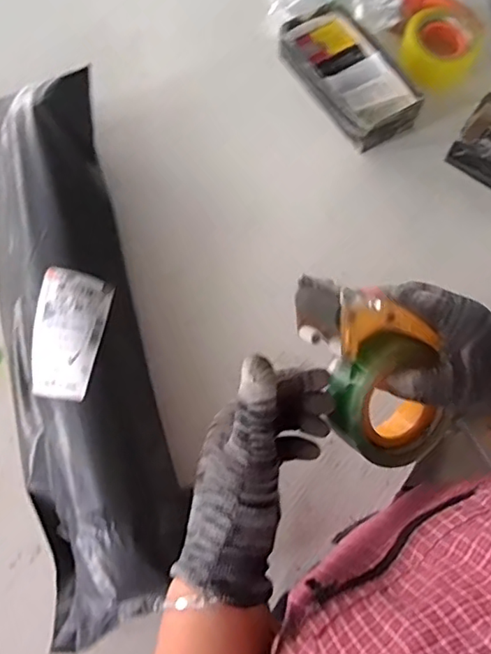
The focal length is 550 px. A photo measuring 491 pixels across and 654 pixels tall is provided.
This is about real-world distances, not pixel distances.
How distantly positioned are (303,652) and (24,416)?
42.0 centimetres

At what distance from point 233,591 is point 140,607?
0.767 feet

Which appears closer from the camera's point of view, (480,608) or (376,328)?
(480,608)

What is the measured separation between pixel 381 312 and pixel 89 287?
13.56 inches

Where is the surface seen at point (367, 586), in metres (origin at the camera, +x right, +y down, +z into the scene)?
(0.074, 0.156, 0.335)

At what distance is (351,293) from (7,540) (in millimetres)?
464

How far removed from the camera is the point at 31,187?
2.126 feet

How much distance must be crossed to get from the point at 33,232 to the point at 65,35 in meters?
0.408

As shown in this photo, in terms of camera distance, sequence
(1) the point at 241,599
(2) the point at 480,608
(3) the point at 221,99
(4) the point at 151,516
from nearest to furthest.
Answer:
(2) the point at 480,608
(1) the point at 241,599
(4) the point at 151,516
(3) the point at 221,99

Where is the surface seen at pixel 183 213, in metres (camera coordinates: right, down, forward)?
(-0.080, -0.149, 0.722)

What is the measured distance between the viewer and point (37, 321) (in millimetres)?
586

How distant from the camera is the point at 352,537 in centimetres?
44.4

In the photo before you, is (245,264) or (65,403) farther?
(245,264)

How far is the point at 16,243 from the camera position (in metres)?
0.652

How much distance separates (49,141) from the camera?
0.659m

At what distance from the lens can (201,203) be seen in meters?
0.738

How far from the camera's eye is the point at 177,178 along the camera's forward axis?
0.744 m

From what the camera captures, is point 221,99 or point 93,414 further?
point 221,99

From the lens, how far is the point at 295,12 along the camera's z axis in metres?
0.856

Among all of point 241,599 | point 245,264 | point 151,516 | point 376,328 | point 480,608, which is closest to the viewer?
point 480,608

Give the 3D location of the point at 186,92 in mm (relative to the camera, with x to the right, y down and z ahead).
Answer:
(-86, -342, 802)

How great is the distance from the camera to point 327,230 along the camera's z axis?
76.5 centimetres

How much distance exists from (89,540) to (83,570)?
0.104 ft
